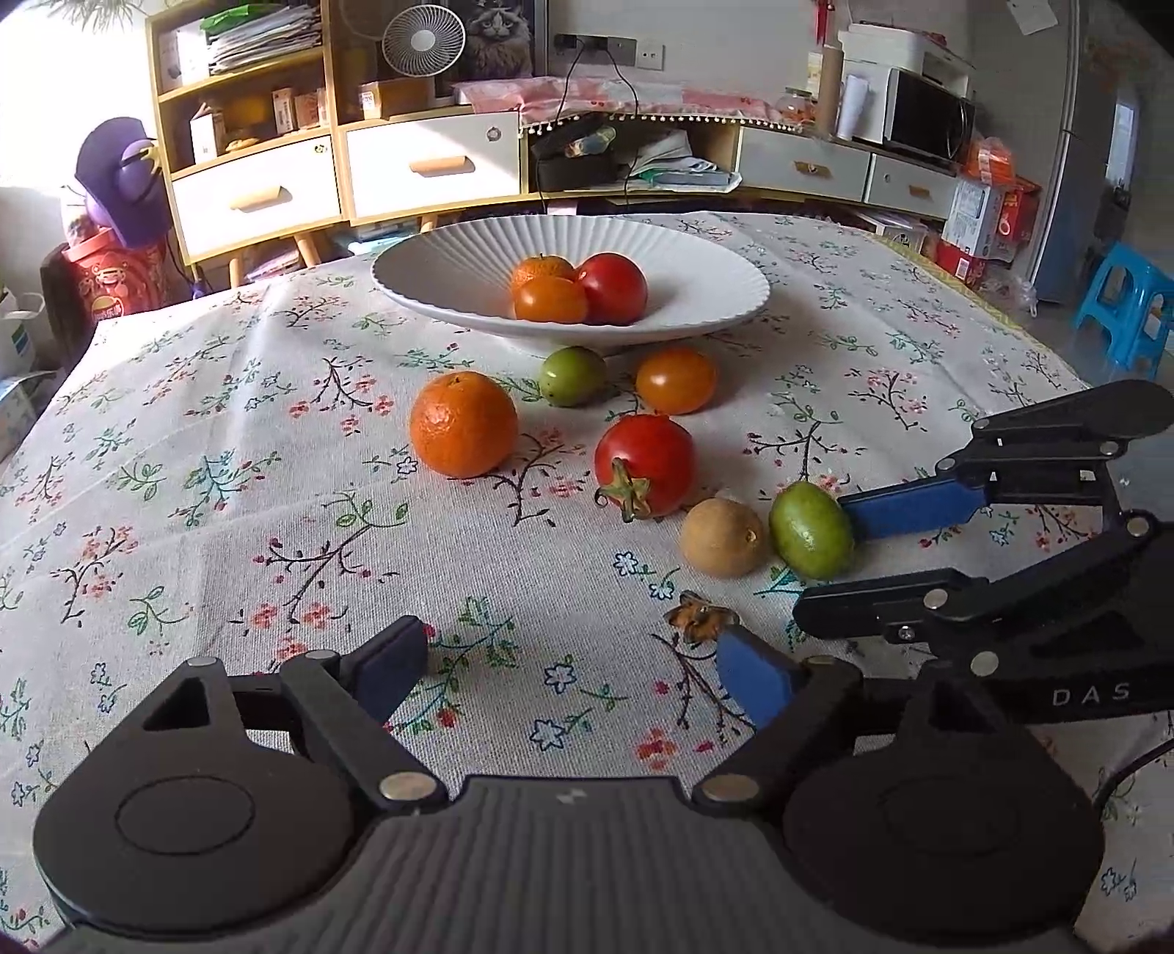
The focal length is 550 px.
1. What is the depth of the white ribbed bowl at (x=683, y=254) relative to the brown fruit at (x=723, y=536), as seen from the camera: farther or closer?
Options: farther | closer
farther
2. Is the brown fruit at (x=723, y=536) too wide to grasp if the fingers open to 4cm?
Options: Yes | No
No
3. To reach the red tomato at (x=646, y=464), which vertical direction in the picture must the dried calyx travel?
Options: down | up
up
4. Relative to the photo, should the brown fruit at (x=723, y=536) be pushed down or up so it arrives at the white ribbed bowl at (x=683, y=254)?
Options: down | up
up
